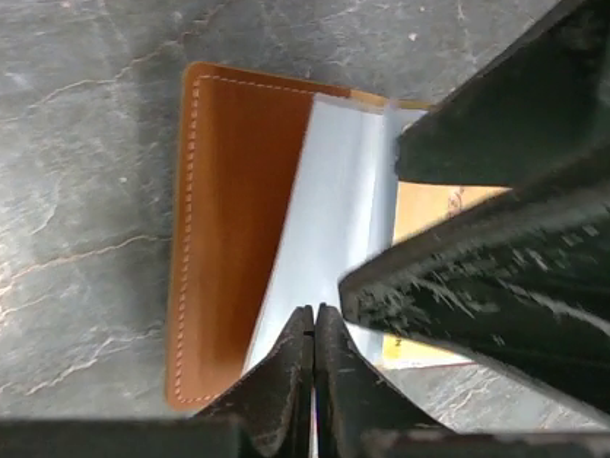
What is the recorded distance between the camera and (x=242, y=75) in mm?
190

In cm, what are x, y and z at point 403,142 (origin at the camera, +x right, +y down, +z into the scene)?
(2.8, -2.5, 16.3)

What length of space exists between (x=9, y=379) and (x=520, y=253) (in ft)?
0.527

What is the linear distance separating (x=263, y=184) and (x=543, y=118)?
0.297 ft

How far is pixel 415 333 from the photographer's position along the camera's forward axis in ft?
0.406

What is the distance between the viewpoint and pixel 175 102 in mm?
189

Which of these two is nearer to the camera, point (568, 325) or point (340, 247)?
point (568, 325)

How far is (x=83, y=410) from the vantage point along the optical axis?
19.0 cm

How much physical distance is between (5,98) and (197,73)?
57 mm

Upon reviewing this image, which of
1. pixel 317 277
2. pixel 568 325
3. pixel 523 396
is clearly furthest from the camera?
pixel 523 396

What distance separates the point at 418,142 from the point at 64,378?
0.135 metres

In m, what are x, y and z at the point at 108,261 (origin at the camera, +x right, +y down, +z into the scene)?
(-0.064, 0.011, 0.187)

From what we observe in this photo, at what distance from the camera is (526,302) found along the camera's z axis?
106 mm

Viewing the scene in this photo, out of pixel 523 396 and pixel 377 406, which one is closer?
pixel 377 406

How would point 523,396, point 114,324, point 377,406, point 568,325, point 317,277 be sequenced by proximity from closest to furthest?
point 377,406
point 568,325
point 317,277
point 114,324
point 523,396

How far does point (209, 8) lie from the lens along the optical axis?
0.620ft

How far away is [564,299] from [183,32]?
0.144 meters

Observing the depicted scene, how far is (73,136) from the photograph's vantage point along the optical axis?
180 millimetres

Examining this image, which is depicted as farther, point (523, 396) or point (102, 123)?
point (523, 396)

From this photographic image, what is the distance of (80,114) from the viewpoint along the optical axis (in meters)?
0.180

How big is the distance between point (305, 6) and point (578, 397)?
5.99 inches

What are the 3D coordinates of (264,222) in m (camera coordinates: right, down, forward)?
(-0.014, -0.002, 0.195)

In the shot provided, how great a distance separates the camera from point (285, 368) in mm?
101
